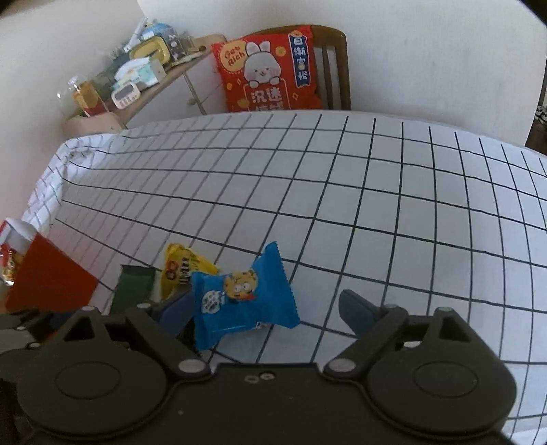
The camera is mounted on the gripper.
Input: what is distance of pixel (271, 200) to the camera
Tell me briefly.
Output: Somewhere near 0.257m.
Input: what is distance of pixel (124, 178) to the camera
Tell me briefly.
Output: Somewhere near 0.378m.
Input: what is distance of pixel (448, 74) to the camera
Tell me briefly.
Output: Somewhere near 0.586m.
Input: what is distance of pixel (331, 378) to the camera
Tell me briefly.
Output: Somewhere near 0.053m.
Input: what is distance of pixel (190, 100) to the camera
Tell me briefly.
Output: Somewhere near 0.707m.
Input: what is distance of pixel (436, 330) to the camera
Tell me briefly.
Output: Somewhere near 0.066m.
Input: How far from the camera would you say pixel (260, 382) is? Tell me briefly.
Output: Its depth is about 0.053m.
